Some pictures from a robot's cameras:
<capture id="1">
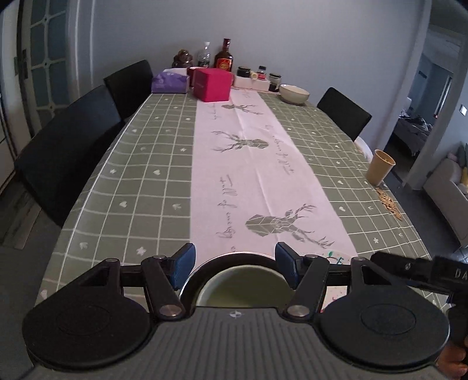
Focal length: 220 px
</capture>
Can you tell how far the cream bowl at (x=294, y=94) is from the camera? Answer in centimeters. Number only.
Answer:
91.4
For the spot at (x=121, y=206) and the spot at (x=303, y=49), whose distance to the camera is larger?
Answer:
spot at (x=303, y=49)
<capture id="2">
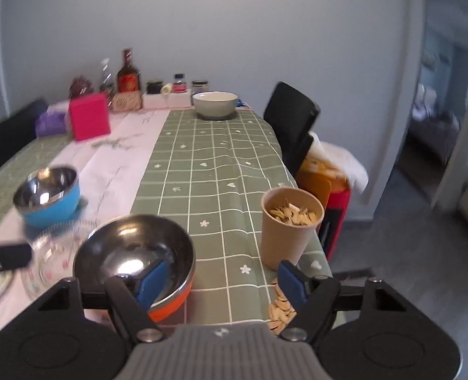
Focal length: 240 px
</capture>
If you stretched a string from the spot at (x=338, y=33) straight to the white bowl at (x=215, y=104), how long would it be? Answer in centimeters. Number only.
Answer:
68.6
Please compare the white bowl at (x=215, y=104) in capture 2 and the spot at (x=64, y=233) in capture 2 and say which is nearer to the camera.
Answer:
spot at (x=64, y=233) in capture 2
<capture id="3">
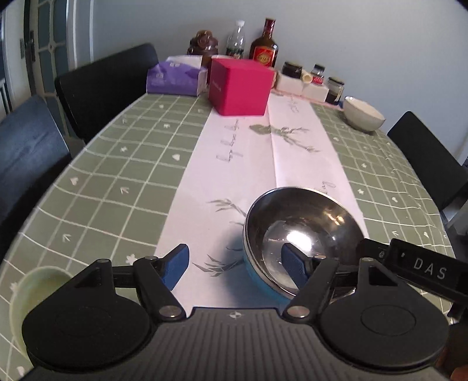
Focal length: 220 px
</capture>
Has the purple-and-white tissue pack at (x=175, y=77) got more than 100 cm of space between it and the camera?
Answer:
Nope
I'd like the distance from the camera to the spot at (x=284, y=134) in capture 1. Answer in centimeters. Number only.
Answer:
68.0
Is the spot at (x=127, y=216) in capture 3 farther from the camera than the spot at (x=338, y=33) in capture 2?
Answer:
Nope
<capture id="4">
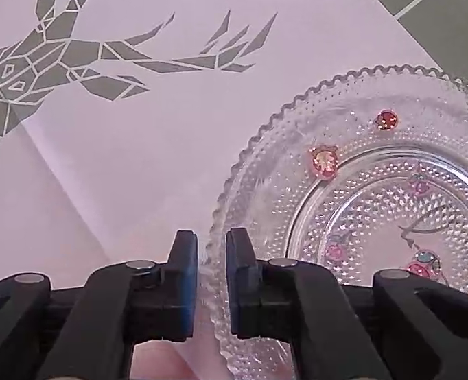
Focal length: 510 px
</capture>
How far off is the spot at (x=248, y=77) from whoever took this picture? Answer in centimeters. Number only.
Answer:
20.4
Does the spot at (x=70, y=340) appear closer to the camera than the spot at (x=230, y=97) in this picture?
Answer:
Yep
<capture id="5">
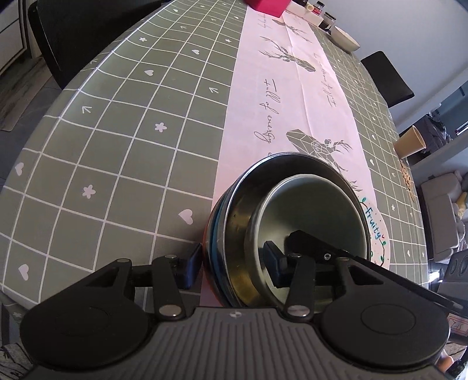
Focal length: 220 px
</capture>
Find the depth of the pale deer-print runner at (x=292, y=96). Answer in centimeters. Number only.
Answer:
36.3
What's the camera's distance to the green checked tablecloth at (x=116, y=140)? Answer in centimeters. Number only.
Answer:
20.7
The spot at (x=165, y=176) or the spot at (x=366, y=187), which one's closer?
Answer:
spot at (x=165, y=176)
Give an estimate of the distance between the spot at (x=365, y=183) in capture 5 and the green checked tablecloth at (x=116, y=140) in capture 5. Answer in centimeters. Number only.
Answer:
39.4
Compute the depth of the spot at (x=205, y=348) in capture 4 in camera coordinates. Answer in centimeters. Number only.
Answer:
17.8
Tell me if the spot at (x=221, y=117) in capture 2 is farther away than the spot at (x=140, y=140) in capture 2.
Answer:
Yep
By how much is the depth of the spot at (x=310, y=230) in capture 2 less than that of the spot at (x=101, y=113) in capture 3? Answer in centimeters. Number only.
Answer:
15.5
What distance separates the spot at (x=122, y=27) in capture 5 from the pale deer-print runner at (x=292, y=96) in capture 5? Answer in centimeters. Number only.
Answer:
37.1
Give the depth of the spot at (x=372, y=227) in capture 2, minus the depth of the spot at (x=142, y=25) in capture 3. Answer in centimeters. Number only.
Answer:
89.9
